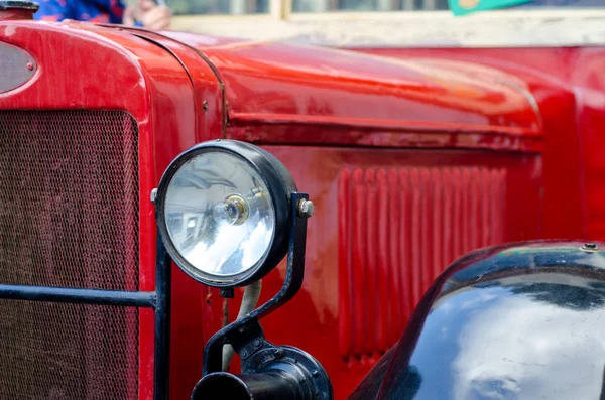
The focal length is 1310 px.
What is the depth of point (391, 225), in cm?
265.8
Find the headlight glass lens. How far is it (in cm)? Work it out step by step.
Location: (219, 216)
Edge pixels: (204, 152), (235, 278)
Span in pixels = √((235 − 204)² + (278 − 152)²) = 130 px
Actual span ≈ 20.0 cm
Distance from the camera = focal length × actual span / span in pixels = 1310 × 20.0 / 130 = 201.5 cm
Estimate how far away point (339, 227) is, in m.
2.54
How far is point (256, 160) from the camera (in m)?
1.97
